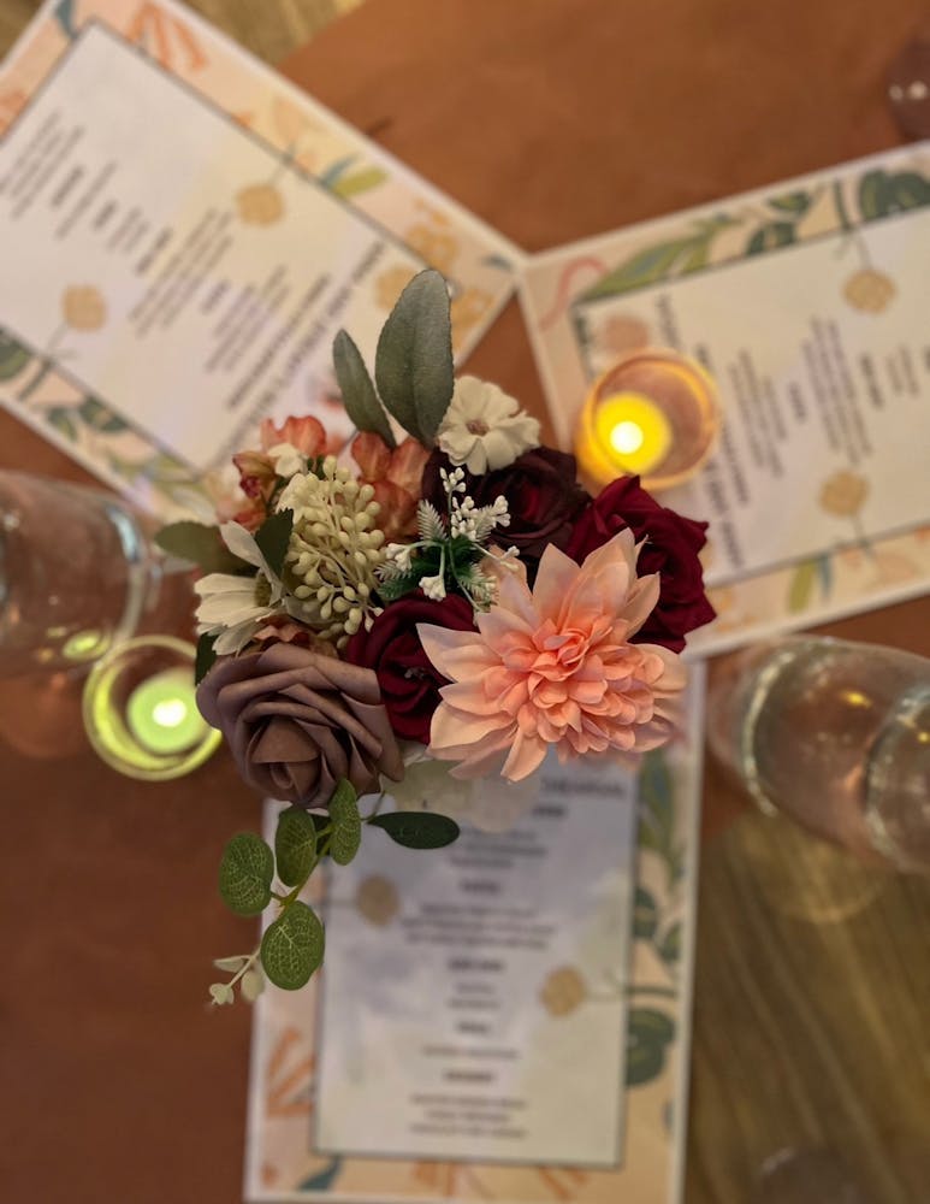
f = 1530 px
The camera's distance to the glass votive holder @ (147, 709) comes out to 72 cm.
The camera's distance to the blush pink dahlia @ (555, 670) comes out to 49 cm.
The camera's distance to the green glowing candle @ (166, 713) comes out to 72 cm.
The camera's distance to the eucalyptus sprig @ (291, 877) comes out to 52 cm.
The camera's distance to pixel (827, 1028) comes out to 75 cm.
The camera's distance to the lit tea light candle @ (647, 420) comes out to 72 cm.
